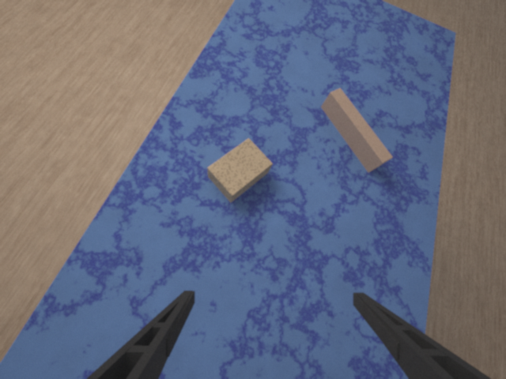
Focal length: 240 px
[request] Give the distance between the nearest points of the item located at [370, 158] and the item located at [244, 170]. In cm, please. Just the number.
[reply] 16
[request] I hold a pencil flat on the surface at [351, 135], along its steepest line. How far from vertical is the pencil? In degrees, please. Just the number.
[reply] 0
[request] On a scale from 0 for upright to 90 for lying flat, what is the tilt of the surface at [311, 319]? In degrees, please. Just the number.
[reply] 90
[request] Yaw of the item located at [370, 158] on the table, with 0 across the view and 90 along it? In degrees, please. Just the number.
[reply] 60
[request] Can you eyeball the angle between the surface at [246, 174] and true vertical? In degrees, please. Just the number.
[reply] 90
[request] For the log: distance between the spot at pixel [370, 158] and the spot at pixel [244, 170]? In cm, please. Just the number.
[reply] 22
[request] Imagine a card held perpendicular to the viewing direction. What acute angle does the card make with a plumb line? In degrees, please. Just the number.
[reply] 69
